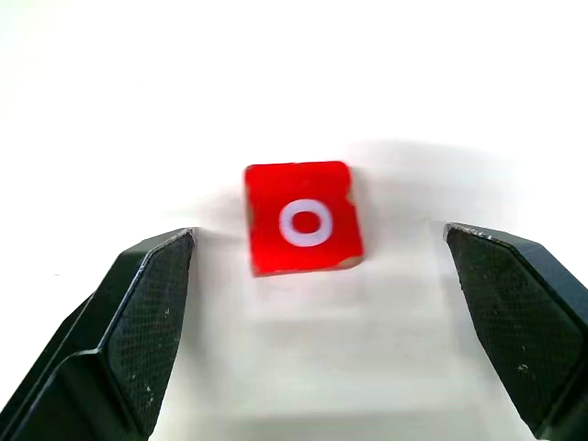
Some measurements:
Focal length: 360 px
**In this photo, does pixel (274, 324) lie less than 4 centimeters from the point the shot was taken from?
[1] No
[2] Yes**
[1]

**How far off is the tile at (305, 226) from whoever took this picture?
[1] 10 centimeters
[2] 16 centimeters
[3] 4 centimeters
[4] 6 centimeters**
[1]

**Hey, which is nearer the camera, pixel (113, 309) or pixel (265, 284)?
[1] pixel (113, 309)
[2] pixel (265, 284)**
[1]

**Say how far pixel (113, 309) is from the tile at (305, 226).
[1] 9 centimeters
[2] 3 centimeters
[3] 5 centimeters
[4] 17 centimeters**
[3]

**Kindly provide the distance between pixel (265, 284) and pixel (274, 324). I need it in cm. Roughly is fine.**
1 centimeter

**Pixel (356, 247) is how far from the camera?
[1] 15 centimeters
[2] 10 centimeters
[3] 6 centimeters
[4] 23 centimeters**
[2]

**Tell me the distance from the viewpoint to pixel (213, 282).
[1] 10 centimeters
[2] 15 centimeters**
[1]

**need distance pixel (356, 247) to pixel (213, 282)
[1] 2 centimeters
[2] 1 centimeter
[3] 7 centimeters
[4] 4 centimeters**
[4]

